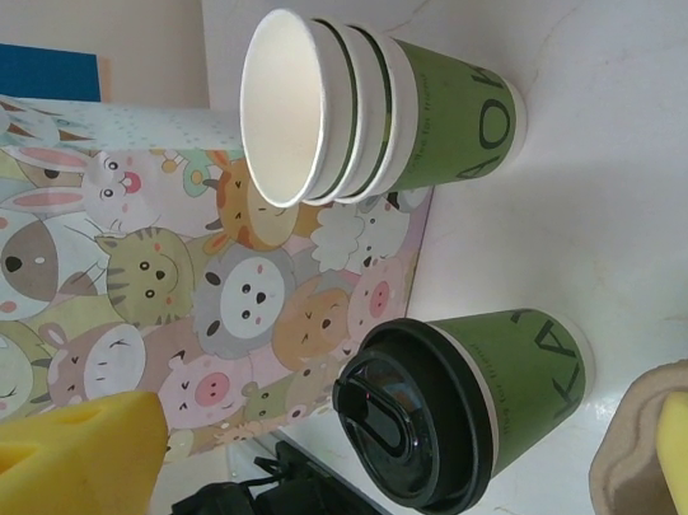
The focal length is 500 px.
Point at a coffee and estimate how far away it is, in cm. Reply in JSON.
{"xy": [464, 411], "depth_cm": 20.0}
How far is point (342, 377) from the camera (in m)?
0.24
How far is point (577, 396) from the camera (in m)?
0.26
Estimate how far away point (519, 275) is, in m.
0.31
